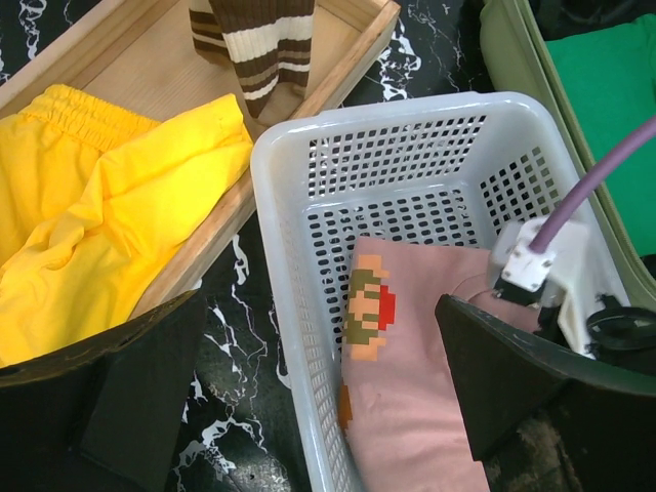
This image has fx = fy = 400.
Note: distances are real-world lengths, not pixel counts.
Please determine how far apart the spot at [559, 390] and the spot at [314, 431] are. Round it.
Answer:
21 centimeters
How far is the spot at [570, 110] from the spot at [582, 318]? Round it.
Answer:
20 centimeters
Checking: how far is the spot at [582, 318] from my camera right now? Round it.
Answer:
22 centimeters
